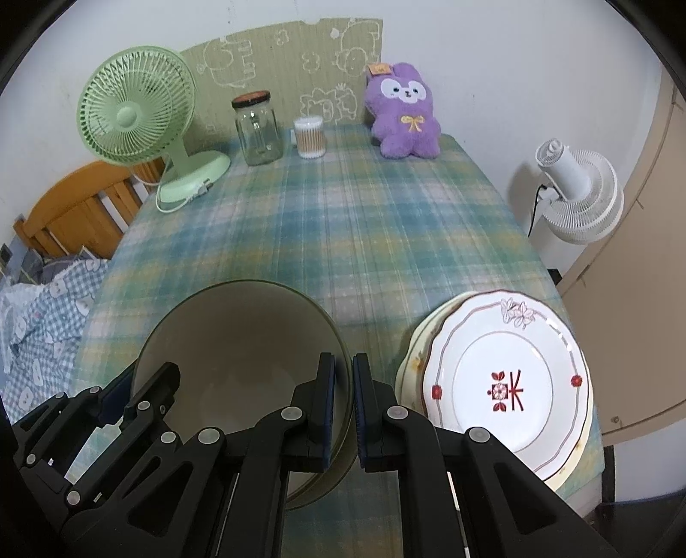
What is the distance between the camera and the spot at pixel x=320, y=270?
0.30 m
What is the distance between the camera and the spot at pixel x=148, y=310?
0.28 m
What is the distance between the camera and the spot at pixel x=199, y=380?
0.14 m
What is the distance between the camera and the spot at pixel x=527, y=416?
0.17 m
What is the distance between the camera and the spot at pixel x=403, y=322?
0.26 m
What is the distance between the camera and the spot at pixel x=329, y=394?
0.09 m
